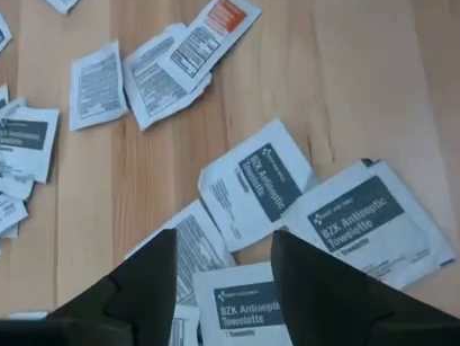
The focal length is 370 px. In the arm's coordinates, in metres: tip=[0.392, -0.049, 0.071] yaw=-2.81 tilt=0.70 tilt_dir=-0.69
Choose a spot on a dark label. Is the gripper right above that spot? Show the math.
Dark label: at (366, 207)
Spot straight below the gripper: (276, 251)
Gap right in the image ≈ 0.042 m
Gap up in the image ≈ 0.020 m
Image right, in the arm's axes = (cos(yaw), sin(yaw)) = (cos(-2.81), sin(-2.81)) = (-0.946, -0.326)
Image up, in the arm's axes = (-sin(yaw), cos(yaw)) = (0.326, -0.946)
Move = gap right · image right + gap up · image up = 0.042 · (-0.946, -0.326) + 0.020 · (0.326, -0.946) = (-0.033, -0.033) m
New position = tip + move = (0.392, -0.049) + (-0.033, -0.033) = (0.359, -0.082) m
Length of the move = √((-0.033)² + (-0.033)²) = 0.047 m
Lined up (within 0.02 m)? 0.047 ≥ 0.02, so no
